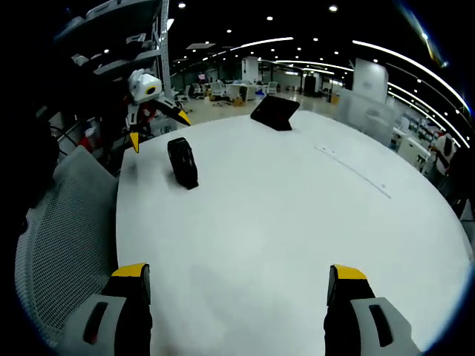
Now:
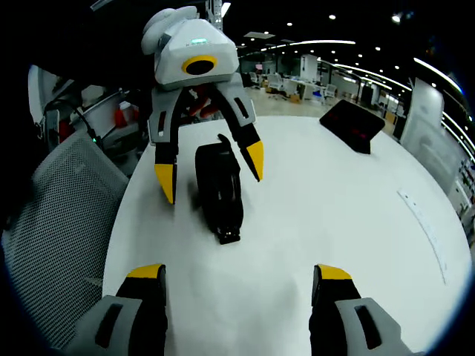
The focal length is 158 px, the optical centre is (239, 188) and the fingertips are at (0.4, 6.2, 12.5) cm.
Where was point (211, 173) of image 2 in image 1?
[177, 147]
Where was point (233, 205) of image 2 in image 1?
[192, 168]
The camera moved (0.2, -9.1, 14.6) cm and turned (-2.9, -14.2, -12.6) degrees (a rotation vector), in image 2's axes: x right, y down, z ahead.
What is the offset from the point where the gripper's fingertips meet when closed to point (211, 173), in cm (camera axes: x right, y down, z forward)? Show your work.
Same point in image 1: (177, 147)
Lens distortion: too large to triangulate
Estimated depth ≈ 16.4 cm
Right of the camera = (x - centre x) · depth / focal length = (211 - 239) · 16.4 / 158 = -2.9 cm
Down from the camera = (y - centre y) · depth / focal length = (173 - 188) · 16.4 / 158 = -1.6 cm
Offset = (right, down, depth) - fingertips = (-2.9, -1.6, 16.4) - (0.4, 6.2, 12.5) = (-3.3, -7.8, 3.9) cm
Between the fingers? no
